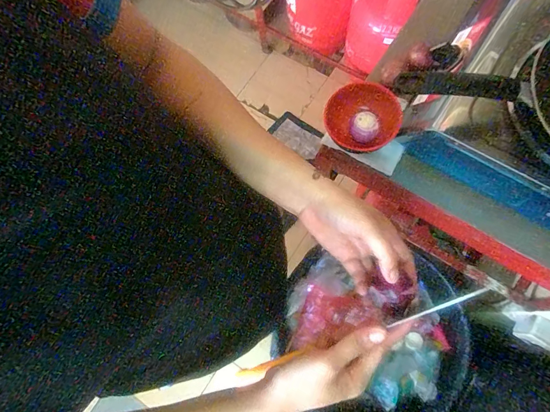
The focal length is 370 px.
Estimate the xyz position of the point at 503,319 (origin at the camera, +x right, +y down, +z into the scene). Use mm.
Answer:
(522, 260, 850)

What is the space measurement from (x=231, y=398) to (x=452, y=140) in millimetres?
433

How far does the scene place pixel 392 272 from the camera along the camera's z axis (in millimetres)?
351

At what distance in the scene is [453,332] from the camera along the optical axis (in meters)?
0.90

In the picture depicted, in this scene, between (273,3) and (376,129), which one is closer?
(376,129)

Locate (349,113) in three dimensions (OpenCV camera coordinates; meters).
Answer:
(0.125, -0.154, 0.620)

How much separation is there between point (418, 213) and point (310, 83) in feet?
4.11

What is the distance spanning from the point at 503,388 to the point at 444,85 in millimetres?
680

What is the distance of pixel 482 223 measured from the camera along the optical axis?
23.45 inches

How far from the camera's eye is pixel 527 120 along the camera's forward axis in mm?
506

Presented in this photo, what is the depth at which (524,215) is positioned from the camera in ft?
1.85

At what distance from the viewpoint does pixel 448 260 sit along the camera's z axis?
82.3 centimetres

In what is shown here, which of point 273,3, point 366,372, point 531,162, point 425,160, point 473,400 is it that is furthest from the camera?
point 273,3

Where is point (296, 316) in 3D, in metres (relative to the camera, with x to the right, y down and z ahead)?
(0.058, 0.299, 1.009)

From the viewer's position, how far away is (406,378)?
2.948 ft

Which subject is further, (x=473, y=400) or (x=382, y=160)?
(x=473, y=400)

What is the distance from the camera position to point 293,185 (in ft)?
1.26

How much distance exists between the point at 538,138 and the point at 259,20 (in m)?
1.46

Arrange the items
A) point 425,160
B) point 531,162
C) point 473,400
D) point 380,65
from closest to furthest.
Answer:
point 531,162 → point 425,160 → point 380,65 → point 473,400

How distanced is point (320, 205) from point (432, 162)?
306 millimetres

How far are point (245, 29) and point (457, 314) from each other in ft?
5.18

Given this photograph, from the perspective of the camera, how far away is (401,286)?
0.36 m

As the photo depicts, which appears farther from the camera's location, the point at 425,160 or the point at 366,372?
the point at 425,160
